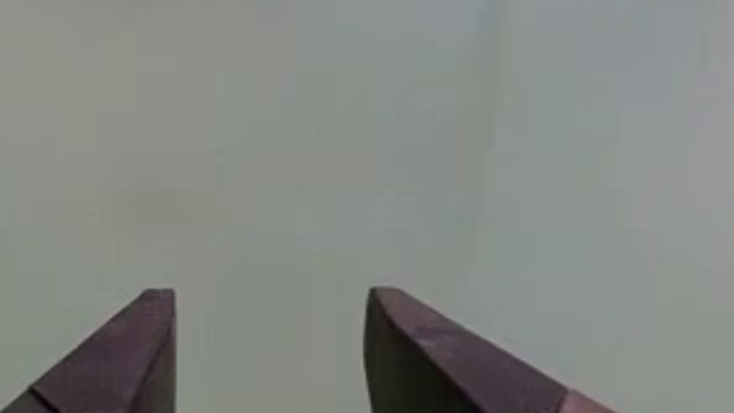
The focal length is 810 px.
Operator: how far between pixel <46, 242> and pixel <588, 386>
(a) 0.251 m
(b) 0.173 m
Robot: (b)
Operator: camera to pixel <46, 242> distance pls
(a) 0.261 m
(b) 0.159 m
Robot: (a)
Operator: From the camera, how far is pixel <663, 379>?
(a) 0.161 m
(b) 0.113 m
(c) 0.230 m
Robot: (c)
